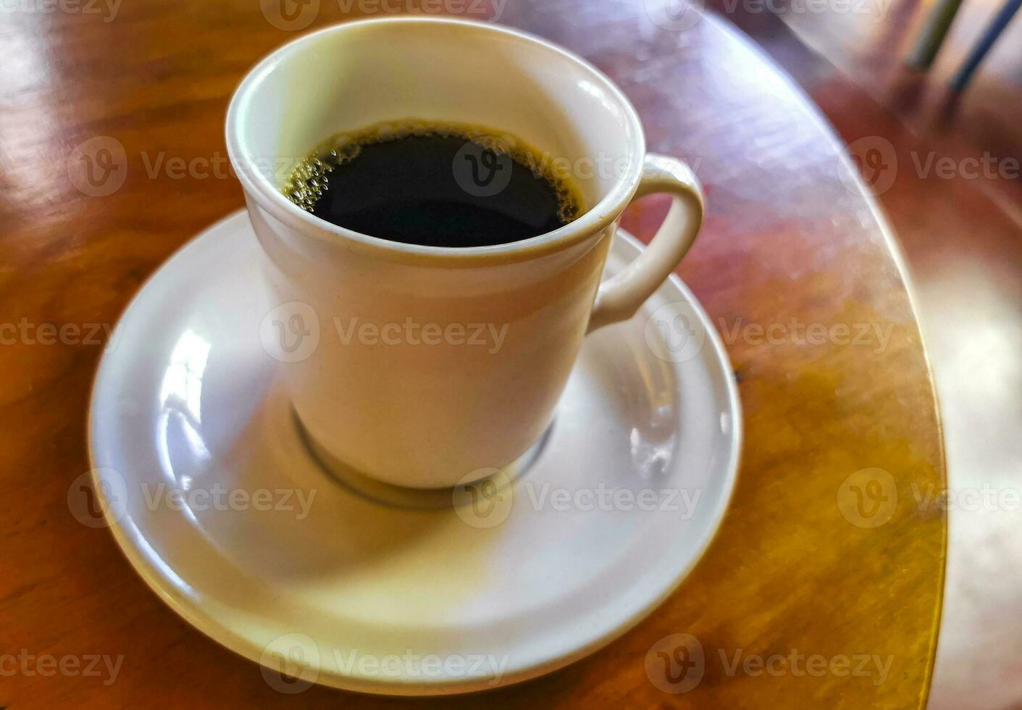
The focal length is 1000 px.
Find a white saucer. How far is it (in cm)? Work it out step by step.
Pixel: (380, 553)
Endpoints: (94, 472), (718, 523)
Size in the image = sqrt((718 - 94)**2 + (523 - 472)**2) = 626 px
Actual size ~ 13.8 cm
Distance from the camera = focal length * actual size / size in the image = 1000 * 13.8 / 626 = 22.0 cm
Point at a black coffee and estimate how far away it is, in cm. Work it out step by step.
Pixel: (433, 185)
Endpoints: (292, 174), (579, 199)
Size in the image = sqrt((579 - 292)**2 + (199 - 174)**2) = 288 px
Actual size ~ 7.2 cm
Distance from the camera = focal length * actual size / size in the image = 1000 * 7.2 / 288 = 25.0 cm
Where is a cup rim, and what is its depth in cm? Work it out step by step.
Pixel: (425, 251)
Endpoints: (229, 147), (637, 181)
Size in the image = sqrt((637 - 229)**2 + (181 - 147)**2) = 409 px
Actual size ~ 7.4 cm
Distance from the camera = focal length * actual size / size in the image = 1000 * 7.4 / 409 = 18.1 cm
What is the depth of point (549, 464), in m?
0.24
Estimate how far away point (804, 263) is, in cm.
30.4
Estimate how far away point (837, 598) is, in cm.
23.0
